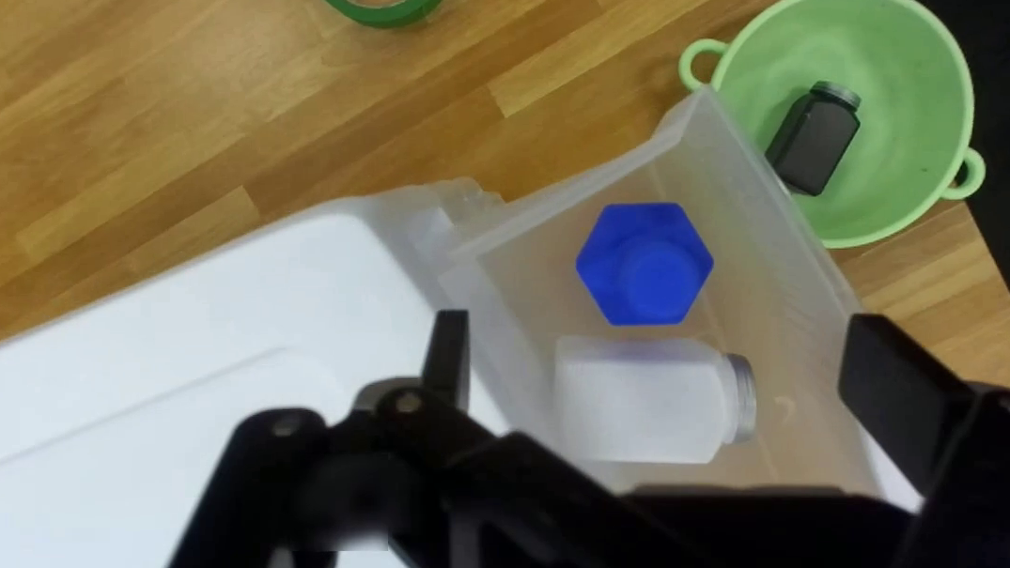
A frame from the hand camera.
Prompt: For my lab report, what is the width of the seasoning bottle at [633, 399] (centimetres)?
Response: 4.1 centimetres

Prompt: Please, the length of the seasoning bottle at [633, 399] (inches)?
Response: 2.6 inches

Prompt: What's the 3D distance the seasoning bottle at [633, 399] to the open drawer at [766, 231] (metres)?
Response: 0.069 metres

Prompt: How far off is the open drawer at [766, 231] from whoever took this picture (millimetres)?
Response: 207 millimetres

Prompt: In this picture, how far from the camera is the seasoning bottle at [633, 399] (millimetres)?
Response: 227 millimetres

